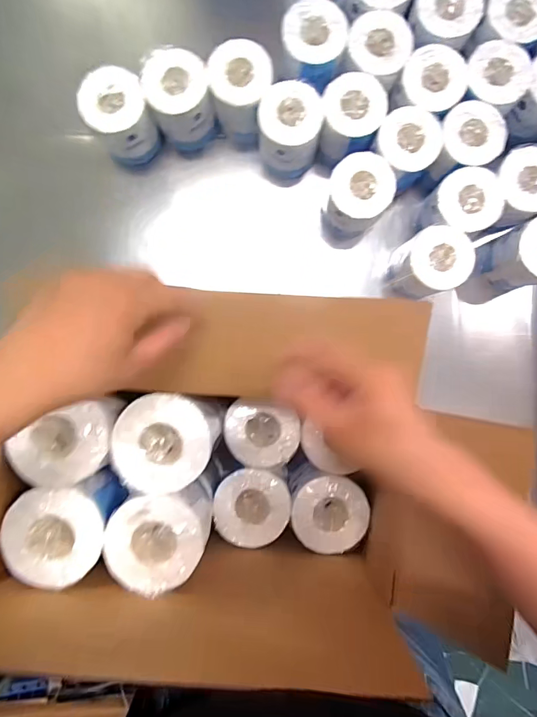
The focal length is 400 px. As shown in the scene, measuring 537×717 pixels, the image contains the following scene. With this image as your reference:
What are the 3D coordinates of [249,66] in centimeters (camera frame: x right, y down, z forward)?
(-2.9, -44.1, 60.7)

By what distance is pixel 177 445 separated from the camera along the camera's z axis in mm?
401

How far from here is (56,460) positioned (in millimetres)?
387

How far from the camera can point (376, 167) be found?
60.4 centimetres

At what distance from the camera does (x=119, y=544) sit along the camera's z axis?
0.396 m

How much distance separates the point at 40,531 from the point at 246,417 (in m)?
0.243

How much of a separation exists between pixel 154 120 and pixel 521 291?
87.9 centimetres

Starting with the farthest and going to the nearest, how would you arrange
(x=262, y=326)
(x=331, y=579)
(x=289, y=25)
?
(x=289, y=25) > (x=331, y=579) > (x=262, y=326)

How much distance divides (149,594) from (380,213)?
58.2cm

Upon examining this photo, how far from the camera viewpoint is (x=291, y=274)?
0.881m

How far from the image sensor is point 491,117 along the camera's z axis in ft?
2.010

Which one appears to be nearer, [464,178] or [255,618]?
[255,618]

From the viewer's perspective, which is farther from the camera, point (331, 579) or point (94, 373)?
point (331, 579)

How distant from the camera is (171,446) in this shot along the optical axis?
40.7cm

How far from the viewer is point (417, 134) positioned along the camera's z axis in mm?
609

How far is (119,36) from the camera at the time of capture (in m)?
1.006

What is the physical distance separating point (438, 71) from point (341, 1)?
7.54 inches

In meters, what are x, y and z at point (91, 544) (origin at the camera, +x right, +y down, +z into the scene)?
(-0.173, 0.182, 0.394)

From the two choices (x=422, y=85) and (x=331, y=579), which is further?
(x=422, y=85)

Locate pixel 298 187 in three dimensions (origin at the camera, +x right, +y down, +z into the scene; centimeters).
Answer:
(5.8, -33.2, 78.3)

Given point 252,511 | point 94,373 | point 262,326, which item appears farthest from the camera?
point 252,511

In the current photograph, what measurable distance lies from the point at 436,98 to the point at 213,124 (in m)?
0.360

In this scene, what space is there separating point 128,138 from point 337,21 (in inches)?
14.37
